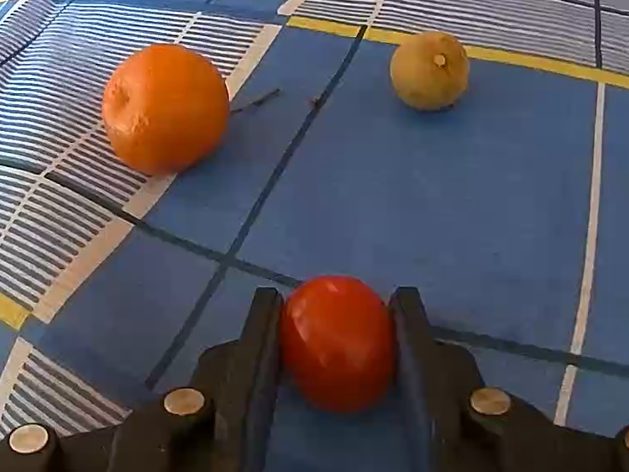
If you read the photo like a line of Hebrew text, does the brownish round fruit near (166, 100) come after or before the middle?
After.

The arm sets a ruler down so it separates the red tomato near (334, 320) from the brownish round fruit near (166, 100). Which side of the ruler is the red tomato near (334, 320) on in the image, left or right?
Right.

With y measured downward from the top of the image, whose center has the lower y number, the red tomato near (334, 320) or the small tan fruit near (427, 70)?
The small tan fruit.

